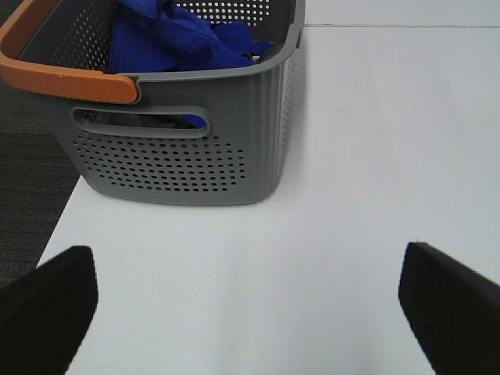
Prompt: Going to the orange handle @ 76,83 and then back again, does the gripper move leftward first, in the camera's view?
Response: yes

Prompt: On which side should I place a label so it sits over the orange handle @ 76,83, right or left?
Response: left

